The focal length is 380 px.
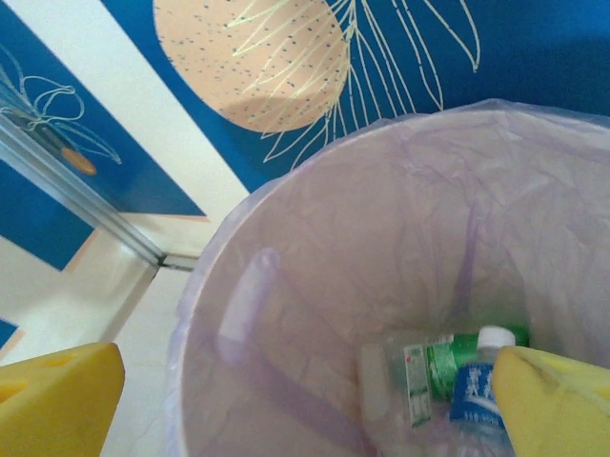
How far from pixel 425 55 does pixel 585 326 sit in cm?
22.5

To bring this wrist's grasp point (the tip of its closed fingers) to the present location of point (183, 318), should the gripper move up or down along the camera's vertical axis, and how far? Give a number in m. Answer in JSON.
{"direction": "down", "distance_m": 0.021}

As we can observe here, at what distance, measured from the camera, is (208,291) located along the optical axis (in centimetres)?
23.8

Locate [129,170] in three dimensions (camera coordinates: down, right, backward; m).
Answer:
(-0.086, -0.261, -0.559)

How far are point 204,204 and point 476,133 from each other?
412 millimetres

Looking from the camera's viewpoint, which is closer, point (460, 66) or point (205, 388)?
point (205, 388)

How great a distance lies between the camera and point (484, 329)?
32.0 cm

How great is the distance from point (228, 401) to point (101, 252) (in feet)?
2.060

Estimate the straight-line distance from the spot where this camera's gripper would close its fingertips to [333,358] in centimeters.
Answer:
27.7

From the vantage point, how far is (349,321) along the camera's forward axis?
14.46 inches

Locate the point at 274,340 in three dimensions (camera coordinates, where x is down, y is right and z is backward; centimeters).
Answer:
(8.3, -2.2, -27.8)

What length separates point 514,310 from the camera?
343 mm

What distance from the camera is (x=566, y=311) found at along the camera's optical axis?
0.945 feet

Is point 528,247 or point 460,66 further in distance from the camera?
point 528,247

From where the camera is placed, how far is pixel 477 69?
9.58 inches

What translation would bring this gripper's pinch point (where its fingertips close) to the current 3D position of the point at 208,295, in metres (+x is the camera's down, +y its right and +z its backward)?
(0.009, -0.062, -0.144)

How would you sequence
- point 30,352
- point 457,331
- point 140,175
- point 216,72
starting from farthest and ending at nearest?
point 30,352 → point 140,175 → point 457,331 → point 216,72

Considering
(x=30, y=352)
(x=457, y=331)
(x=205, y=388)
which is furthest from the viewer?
(x=30, y=352)

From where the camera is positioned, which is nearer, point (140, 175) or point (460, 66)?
point (460, 66)

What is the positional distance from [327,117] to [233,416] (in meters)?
0.243

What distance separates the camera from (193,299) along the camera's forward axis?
23.2cm

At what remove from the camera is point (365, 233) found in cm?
31.8

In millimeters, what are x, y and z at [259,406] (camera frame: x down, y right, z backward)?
(118, -29, -248)

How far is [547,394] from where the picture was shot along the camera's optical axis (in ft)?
0.243

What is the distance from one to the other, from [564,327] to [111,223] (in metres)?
0.734

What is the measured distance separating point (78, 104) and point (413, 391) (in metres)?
0.503

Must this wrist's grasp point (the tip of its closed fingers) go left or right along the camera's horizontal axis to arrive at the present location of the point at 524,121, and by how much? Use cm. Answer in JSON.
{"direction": "right", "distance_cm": 12.3}
